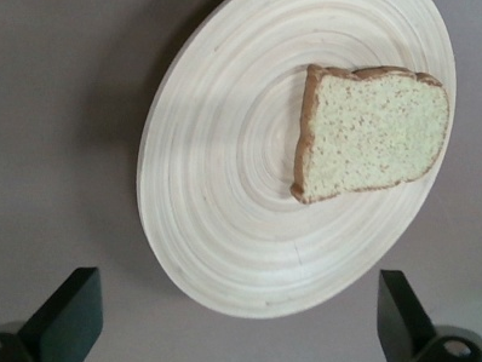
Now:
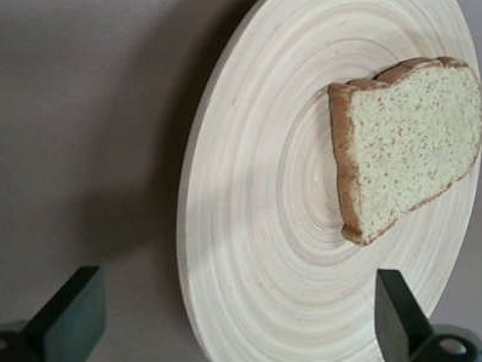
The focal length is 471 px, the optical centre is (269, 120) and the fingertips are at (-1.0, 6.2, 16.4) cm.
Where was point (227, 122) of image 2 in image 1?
[206, 62]
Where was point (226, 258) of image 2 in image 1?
[180, 164]
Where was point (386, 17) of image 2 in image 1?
[376, 24]
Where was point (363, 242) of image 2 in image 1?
[303, 200]
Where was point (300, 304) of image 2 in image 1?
[235, 229]
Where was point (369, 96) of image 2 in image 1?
[339, 83]
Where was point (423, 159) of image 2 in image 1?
[377, 152]
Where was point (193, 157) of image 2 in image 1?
[169, 77]
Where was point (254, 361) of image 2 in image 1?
[181, 250]
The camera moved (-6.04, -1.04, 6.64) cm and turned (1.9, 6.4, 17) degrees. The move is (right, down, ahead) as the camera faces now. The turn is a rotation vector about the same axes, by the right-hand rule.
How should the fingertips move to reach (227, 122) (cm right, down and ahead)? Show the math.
In image 1: (206, 62)
Lens distortion: small
Without the rotation = (206, 62) rotated by (-1.9, -6.4, -17) degrees = (140, 106)
Shift in x = 140 - 227 = -87 px
Pixels from centre = 140 - 269 = -129 px
Depth = (focal length · move right - pixels from centre · move ahead) / shift = (471 · (-6.04) - (-129) · 6.64) / (-87) = (-2844.84 - (-856.56)) / (-87) = -1988.28 / (-87) = 22.9 cm
Right of the camera = (x - centre x) · depth / focal length = (227 - 269) · 22.9 / 471 = -2.0 cm
Down from the camera = (y - centre y) · depth / focal length = (122 - 120) · 22.9 / 471 = 0.1 cm
Offset = (right, down, depth) - fingertips = (-2.0, 0.1, 22.9) - (-1.0, 6.2, 16.4) = (-1.0, -6.1, 6.5) cm
Between the fingers? no
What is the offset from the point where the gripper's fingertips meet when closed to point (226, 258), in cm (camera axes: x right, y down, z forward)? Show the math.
In image 1: (180, 164)
Lens distortion: small
Without the rotation = (180, 164) rotated by (-1.9, -6.4, -17) degrees = (144, 214)
Shift in x = 144 - 226 = -82 px
Pixels from centre = 144 - 269 = -125 px
Depth = (focal length · move right - pixels from centre · move ahead) / shift = (471 · (-6.04) - (-125) · 6.64) / (-82) = (-2844.84 - (-830)) / (-82) = -2014.84 / (-82) = 24.6 cm
Right of the camera = (x - centre x) · depth / focal length = (226 - 269) · 24.6 / 471 = -2.2 cm
Down from the camera = (y - centre y) · depth / focal length = (258 - 120) · 24.6 / 471 = 7.2 cm
Offset = (right, down, depth) - fingertips = (-2.2, 7.2, 24.6) - (-1.0, 6.2, 16.4) = (-1.2, 1.0, 8.2) cm
Between the fingers? no
